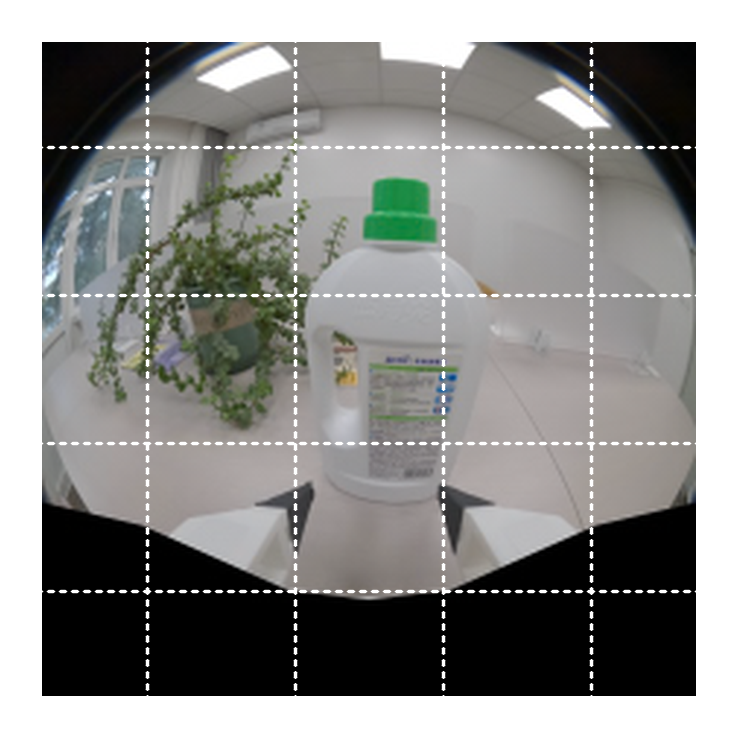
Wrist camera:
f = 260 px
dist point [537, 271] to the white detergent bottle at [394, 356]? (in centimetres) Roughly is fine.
Approximately 56 cm.
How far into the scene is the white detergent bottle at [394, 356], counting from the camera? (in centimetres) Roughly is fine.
Approximately 15 cm.
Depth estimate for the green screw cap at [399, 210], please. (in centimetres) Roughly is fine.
Approximately 12 cm.
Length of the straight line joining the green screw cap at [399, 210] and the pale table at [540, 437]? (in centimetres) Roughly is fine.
Approximately 34 cm.
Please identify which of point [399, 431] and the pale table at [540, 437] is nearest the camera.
Point [399, 431].
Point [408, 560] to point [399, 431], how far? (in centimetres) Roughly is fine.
Approximately 12 cm.
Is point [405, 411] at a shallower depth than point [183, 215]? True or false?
True.
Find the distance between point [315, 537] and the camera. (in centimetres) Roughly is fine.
Approximately 19 cm.
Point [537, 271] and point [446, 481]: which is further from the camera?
Point [537, 271].
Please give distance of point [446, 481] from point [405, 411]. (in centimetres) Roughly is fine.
Approximately 11 cm.
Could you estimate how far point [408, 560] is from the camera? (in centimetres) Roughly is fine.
Approximately 17 cm.
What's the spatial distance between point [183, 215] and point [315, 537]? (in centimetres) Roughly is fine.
Approximately 59 cm.
